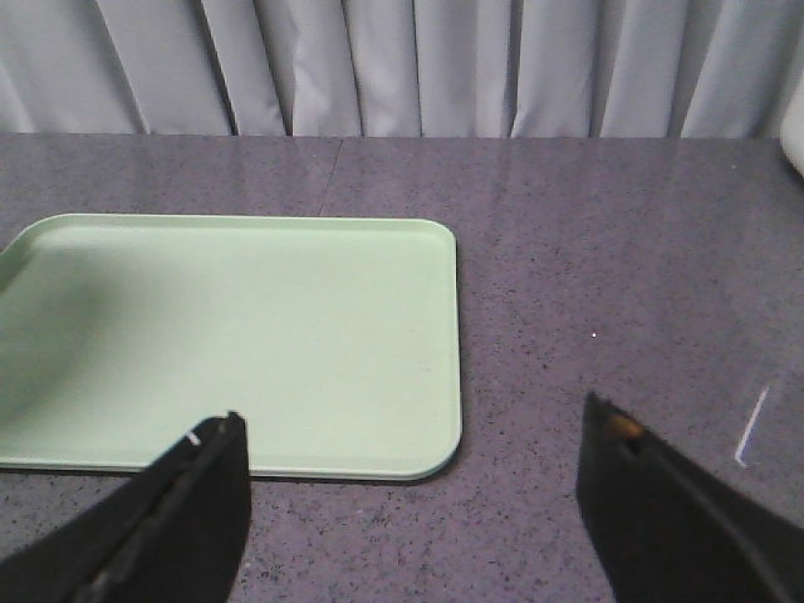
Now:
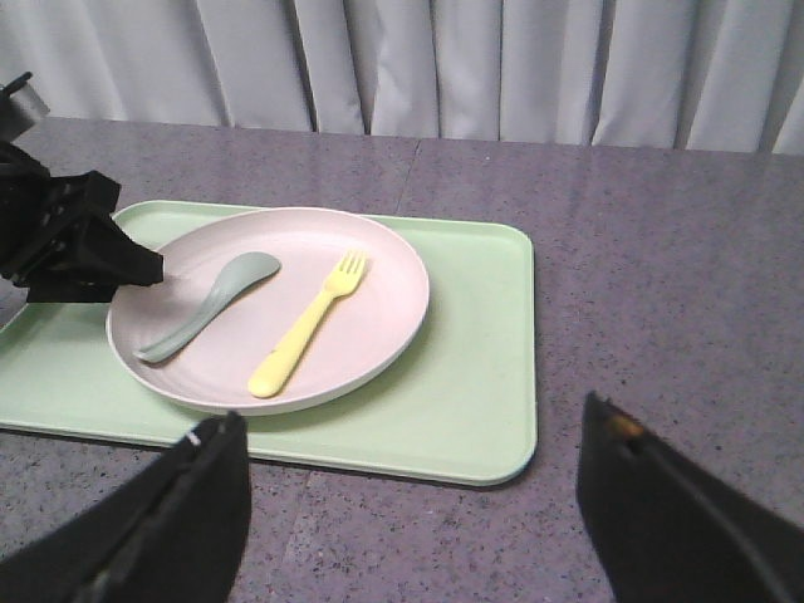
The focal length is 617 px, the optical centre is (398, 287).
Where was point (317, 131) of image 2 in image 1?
[236, 134]
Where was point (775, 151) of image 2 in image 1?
[683, 135]
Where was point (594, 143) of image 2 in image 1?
[513, 136]
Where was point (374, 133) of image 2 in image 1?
[296, 134]
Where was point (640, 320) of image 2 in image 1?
[559, 306]
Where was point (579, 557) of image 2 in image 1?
[506, 541]
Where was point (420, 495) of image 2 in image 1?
[349, 495]
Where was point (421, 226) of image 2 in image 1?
[345, 226]
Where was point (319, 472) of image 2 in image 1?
hidden
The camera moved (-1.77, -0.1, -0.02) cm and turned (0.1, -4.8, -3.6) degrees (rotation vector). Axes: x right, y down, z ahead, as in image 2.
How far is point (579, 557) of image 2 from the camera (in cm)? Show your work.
In image 1: (506, 541)
Lens distortion: small
With the camera's turn undone = (506, 541) rotated by (-0.1, 4.8, 3.6) degrees = (544, 555)
Disparity in x = 544 − 579 = -35 px
Pixels from centre = 544 − 398 = 146 px
Depth = (focal length × move right − pixels from centre × move ahead) ÷ disparity = (617 × (-1.77) − 146 × (-0.02)) ÷ (-35) = (-1092.09 − (-2.92)) ÷ (-35) = -1089.17 ÷ (-35) = 31.1 cm
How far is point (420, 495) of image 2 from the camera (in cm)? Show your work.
In image 1: (349, 495)
Lens distortion: small
With the camera's turn undone = (349, 495) rotated by (-0.1, 4.8, 3.6) degrees = (388, 494)
Disparity in x = 388 − 420 = -32 px
Pixels from centre = 388 − 398 = -10 px
Depth = (focal length × move right − pixels from centre × move ahead) ÷ disparity = (617 × (-1.77) − (-10) × (-0.02)) ÷ (-32) = (-1092.09 − 0.2) ÷ (-32) = -1092.29 ÷ (-32) = 34.1 cm
